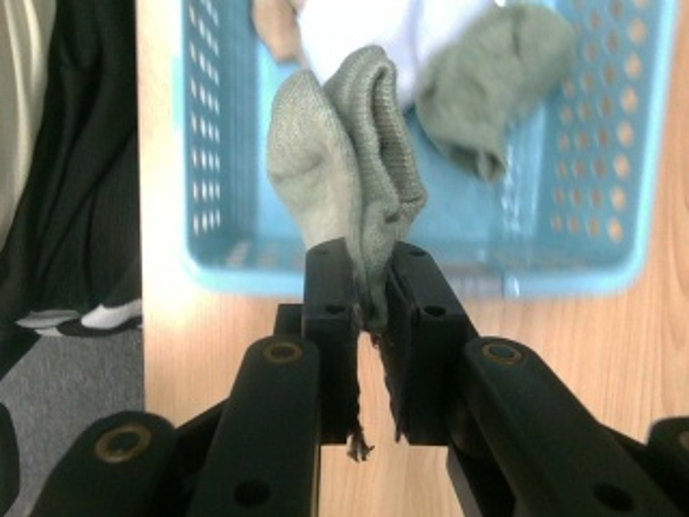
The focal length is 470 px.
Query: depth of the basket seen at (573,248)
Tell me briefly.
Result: Roughly 0.26 metres.
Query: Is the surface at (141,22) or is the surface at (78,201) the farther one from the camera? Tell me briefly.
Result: Probably the surface at (78,201).
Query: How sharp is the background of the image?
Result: It is somewhat blurry.
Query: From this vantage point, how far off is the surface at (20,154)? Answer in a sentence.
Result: It's about 0.27 metres away.
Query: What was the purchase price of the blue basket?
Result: The photo cannot tell.
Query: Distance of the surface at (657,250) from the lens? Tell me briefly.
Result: Somewhere near 0.31 metres.
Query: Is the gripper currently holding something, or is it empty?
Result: The gripper is holding a piece of fabric between its jaws.
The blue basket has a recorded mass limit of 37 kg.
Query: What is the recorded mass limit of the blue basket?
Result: 37 kg.
